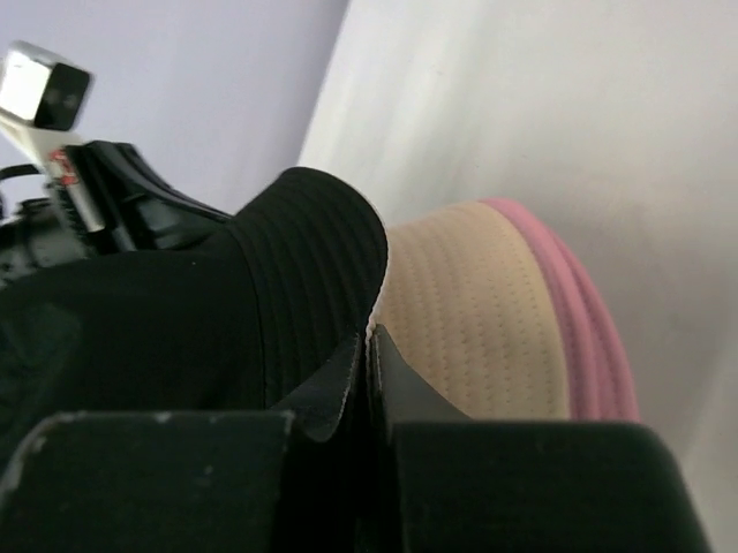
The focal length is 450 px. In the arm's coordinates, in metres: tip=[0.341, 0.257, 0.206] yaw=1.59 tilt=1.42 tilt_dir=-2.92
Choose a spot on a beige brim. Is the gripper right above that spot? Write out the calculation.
Beige brim: at (473, 323)
Going straight down, the gripper lands at: (497, 354)
Offset right in the picture ≈ -0.006 m
Offset up in the picture ≈ 0.014 m
Picture right, in the arm's axes = (cos(yaw), sin(yaw)) = (cos(1.59), sin(1.59)) = (-0.019, 1.000)
Picture up, in the arm's axes = (-sin(yaw), cos(yaw)) = (-1.000, -0.019)
Move = offset right × picture right + offset up × picture up = -0.006 × (-0.019, 1.000) + 0.014 × (-1.000, -0.019) = (-0.014, -0.006) m
Target = tip + move = (0.341, 0.257) + (-0.014, -0.006) = (0.327, 0.251) m
Length of the move = √((-0.014)² + (-0.006)²) = 0.015 m
Lined up (within 0.02 m)? 0.015 < 0.02, so yes
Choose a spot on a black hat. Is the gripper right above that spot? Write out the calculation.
Black hat: at (230, 310)
Going straight down, the gripper lands at: (497, 354)
Offset right in the picture ≈ -0.053 m
Offset up in the picture ≈ 0.015 m
Picture right, in the arm's axes = (cos(yaw), sin(yaw)) = (cos(1.59), sin(1.59)) = (-0.019, 1.000)
Picture up, in the arm's axes = (-sin(yaw), cos(yaw)) = (-1.000, -0.019)
Move = offset right × picture right + offset up × picture up = -0.053 × (-0.019, 1.000) + 0.015 × (-1.000, -0.019) = (-0.014, -0.053) m
Target = tip + move = (0.341, 0.257) + (-0.014, -0.053) = (0.327, 0.204) m
Length of the move = √((-0.014)² + (-0.053)²) = 0.055 m
Lined up (within 0.02 m)? 0.055 ≥ 0.02, so no
